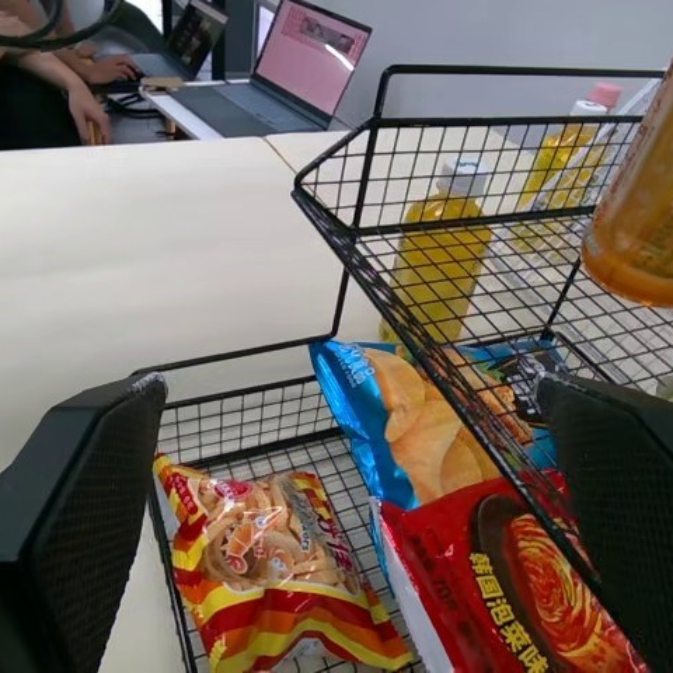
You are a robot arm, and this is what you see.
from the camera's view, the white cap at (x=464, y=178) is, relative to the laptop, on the right.
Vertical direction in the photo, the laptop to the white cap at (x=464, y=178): down.
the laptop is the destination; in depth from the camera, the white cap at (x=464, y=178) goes farther
